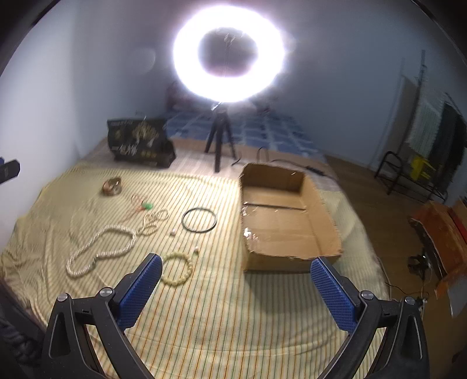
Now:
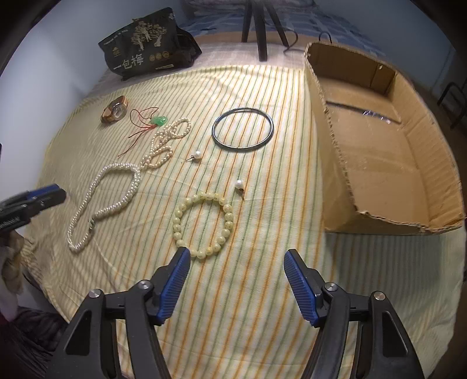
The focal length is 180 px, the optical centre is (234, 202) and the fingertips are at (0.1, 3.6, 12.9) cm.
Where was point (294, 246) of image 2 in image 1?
[226, 279]
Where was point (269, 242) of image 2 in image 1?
[212, 277]
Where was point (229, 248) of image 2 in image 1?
[190, 280]
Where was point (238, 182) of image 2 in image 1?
[196, 248]
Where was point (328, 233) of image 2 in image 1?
[246, 273]
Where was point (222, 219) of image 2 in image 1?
[186, 266]
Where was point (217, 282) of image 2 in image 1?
[184, 297]
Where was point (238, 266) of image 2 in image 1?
[196, 289]
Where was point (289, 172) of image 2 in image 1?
[223, 244]
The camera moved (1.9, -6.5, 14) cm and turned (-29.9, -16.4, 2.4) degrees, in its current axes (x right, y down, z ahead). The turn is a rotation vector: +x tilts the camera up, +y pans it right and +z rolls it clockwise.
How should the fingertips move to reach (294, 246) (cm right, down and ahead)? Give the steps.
Same point in image 1: (226, 279)
Lens distortion: too large to triangulate
Estimated depth ~ 14.5 cm
Right of the camera ~ 5.1 cm
Down from the camera ~ 3.8 cm
From the fingertips = (right, down, depth) - fingertips = (5.1, 3.8, 14.5) - (0.1, 3.6, 12.9) = (5.0, 0.2, 1.6) cm
Between the fingers? maybe
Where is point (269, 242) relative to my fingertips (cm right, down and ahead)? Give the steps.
Same point in image 1: (212, 277)
Lens distortion: too large to triangulate
Estimated depth ~ 15.0 cm
Right of the camera = (x - centre x) * depth / focal length = (269 - 234) * 15.0 / 180 = 2.9 cm
Down from the camera = (y - centre y) * depth / focal length = (242 - 202) * 15.0 / 180 = 3.3 cm
From the fingertips = (right, down, depth) - fingertips = (2.9, 3.3, 15.0) - (0.1, 3.6, 12.9) = (2.8, -0.3, 2.1) cm
Between the fingers? no
